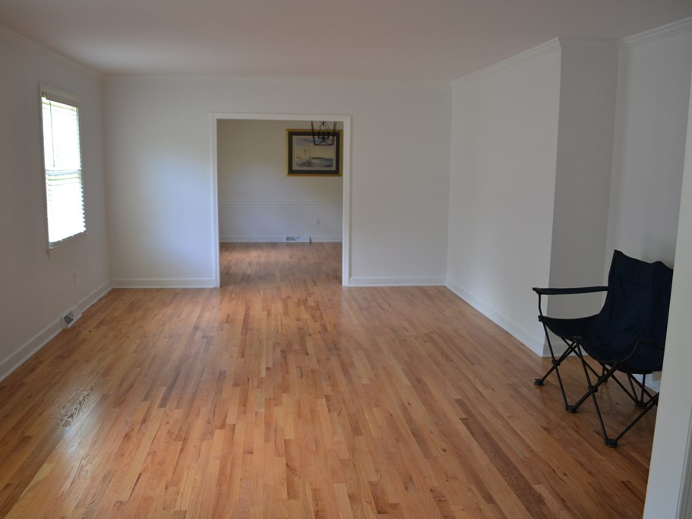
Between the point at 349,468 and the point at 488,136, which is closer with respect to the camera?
the point at 349,468

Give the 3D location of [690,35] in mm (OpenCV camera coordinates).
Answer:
(2157, -1406, 3745)

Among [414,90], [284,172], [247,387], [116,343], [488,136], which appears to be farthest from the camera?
[284,172]

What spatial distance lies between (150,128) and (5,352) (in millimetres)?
3294

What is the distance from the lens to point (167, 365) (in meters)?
4.40

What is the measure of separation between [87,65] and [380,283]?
13.1 feet

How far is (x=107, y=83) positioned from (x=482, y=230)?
4.37 m

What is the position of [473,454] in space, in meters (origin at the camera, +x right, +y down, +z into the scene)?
(0.68, 1.03, 3.14)

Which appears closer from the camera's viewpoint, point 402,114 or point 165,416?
point 165,416

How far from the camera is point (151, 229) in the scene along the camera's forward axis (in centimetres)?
683

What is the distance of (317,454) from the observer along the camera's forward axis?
311cm

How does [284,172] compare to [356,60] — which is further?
[284,172]

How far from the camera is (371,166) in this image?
695 centimetres

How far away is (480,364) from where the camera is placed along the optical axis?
452 centimetres

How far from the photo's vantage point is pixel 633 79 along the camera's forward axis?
168 inches

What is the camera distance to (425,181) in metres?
7.05

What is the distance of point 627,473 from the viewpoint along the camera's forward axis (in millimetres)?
2970

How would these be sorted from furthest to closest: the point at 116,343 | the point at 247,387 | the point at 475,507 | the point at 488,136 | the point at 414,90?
the point at 414,90 → the point at 488,136 → the point at 116,343 → the point at 247,387 → the point at 475,507

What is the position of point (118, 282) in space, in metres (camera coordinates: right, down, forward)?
(-2.67, 0.27, 6.87)

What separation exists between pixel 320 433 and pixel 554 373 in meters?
1.96

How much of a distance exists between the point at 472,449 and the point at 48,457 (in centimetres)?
222

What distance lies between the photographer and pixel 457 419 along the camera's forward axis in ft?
11.7

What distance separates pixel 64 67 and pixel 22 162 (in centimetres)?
137
